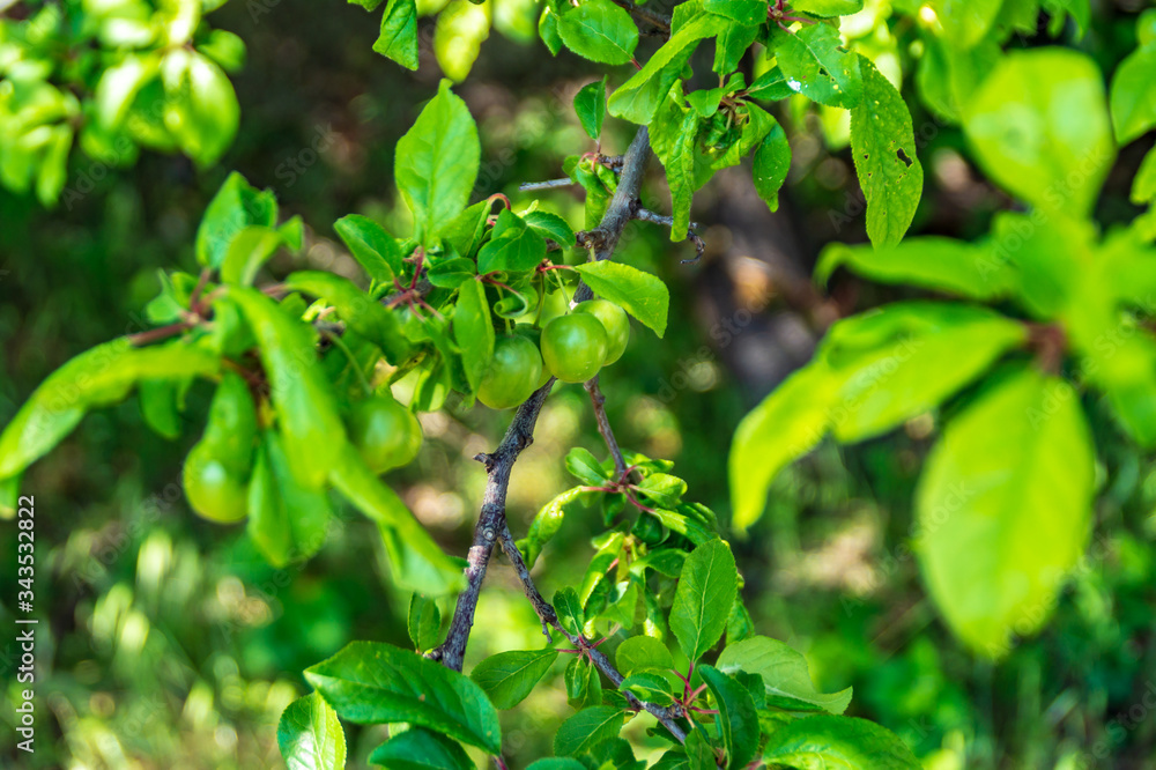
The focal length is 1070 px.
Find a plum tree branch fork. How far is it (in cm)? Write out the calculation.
Position in the image: (526, 422)
Edges: (438, 658), (642, 131)
Apparent size = sqrt((642 - 438)**2 + (658 - 131)**2) = 565 px
Real size ~ 19.2 cm
Distance = focal length * real size / apparent size = 1070 * 19.2 / 565 = 36.4 cm
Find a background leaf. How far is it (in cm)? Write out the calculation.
Position in the image: (1006, 509)
Edges: (976, 648), (1036, 372)
Apparent size = sqrt((1036 - 976)**2 + (648 - 372)**2) = 282 px
Real size ~ 5.0 cm
Distance = focal length * real size / apparent size = 1070 * 5.0 / 282 = 19.0 cm
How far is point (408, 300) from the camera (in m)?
0.30
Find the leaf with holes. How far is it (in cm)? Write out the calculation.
Position in the image: (886, 157)
Edges: (869, 60), (895, 243)
Apparent size = sqrt((895 - 869)**2 + (243 - 60)**2) = 185 px
Real size ~ 6.6 cm
Distance = focal length * real size / apparent size = 1070 * 6.6 / 185 = 38.2 cm
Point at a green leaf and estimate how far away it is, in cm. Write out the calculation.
Position in the image: (866, 385)
Edges: (730, 468), (993, 311)
Apparent size = sqrt((993 - 730)**2 + (468 - 311)**2) = 306 px
Real size ~ 6.0 cm
Distance = focal length * real size / apparent size = 1070 * 6.0 / 306 = 21.0 cm
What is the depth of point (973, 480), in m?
0.19
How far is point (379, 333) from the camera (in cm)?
26.8
